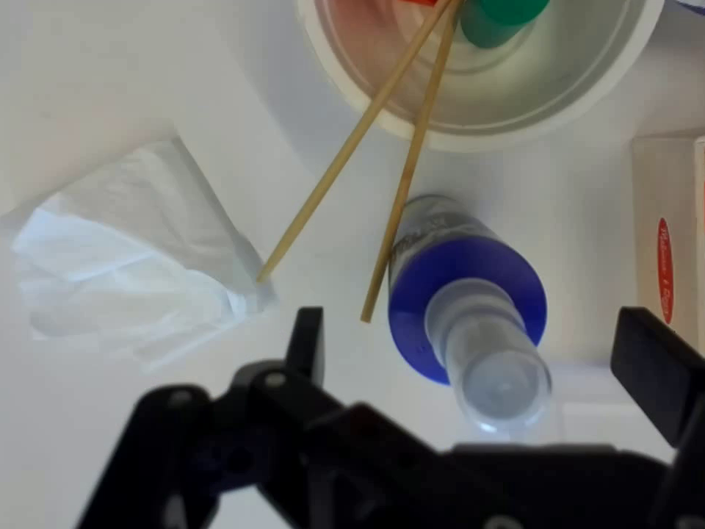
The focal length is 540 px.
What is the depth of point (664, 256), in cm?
27.3
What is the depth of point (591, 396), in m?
0.308
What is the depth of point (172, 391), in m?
0.107
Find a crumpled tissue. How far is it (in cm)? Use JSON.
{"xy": [128, 242], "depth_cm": 28.6}
